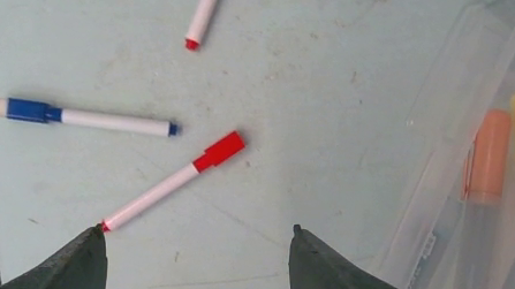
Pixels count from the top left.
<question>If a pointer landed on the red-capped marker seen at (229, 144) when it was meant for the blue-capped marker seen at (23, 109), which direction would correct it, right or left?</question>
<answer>Left.</answer>
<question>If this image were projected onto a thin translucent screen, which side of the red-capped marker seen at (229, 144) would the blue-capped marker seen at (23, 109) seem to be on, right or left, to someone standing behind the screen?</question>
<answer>Right.</answer>
